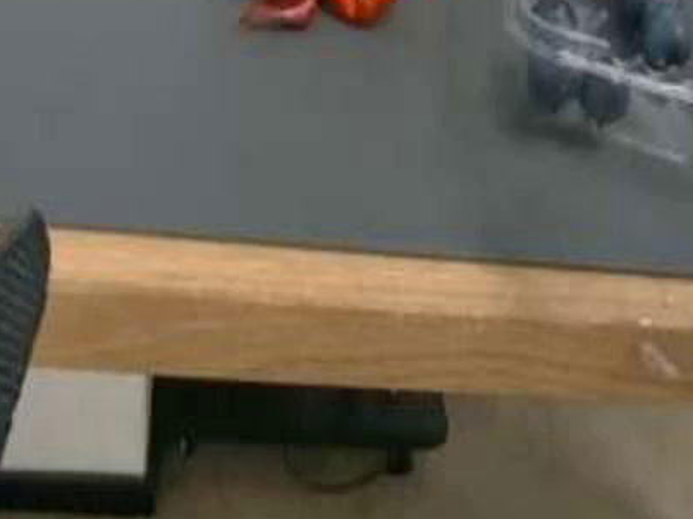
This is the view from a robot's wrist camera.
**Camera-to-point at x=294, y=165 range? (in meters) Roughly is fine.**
approx. 0.3 metres

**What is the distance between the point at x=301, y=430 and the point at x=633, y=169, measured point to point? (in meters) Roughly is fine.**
approx. 1.0 metres

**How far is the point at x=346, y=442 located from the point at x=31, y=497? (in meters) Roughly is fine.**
approx. 0.4 metres

